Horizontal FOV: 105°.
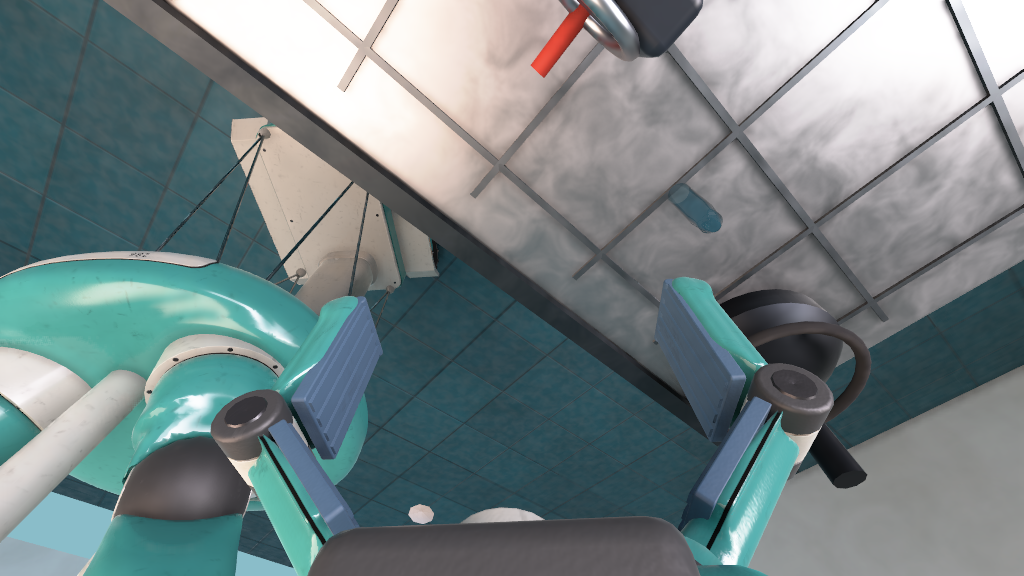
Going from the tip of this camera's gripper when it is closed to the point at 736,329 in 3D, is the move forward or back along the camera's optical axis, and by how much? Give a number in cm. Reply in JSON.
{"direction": "back", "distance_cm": 3.1}

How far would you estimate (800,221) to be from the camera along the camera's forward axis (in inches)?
20.37

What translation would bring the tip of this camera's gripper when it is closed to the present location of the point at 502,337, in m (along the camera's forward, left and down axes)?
(1.571, 0.042, 0.203)

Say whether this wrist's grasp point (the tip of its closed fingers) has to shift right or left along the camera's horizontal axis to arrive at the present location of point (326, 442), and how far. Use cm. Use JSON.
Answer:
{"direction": "left", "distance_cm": 4.9}

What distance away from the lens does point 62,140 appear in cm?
125.9

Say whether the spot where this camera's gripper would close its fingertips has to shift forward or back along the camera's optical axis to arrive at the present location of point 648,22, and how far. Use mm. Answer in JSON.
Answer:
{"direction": "forward", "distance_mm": 67}

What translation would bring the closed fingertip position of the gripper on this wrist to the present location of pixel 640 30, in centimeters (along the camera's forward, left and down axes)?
(7.0, -6.5, -14.3)

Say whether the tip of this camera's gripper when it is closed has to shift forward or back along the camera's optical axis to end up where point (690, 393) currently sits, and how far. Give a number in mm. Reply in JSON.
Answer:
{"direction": "back", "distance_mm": 24}

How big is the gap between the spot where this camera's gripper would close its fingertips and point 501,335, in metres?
1.58

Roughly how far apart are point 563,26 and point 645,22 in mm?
64

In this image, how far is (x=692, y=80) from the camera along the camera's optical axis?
0.42m

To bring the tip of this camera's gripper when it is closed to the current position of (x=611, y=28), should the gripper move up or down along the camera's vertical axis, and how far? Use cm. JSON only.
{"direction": "up", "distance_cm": 13.9}

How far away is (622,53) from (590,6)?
0.143 ft

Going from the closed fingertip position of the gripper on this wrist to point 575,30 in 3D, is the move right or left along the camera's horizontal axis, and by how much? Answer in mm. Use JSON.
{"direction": "right", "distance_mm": 39}

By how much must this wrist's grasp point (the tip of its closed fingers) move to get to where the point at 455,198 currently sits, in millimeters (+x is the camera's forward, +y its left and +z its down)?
(360, 72, -121)

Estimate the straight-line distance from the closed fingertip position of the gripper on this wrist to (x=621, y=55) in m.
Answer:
0.18

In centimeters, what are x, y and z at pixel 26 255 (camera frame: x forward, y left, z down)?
(147.3, 179.9, -12.0)

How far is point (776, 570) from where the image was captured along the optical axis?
2.09 m

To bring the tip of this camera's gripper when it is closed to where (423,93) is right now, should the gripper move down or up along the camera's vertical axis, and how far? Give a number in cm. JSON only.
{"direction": "up", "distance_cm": 22.1}
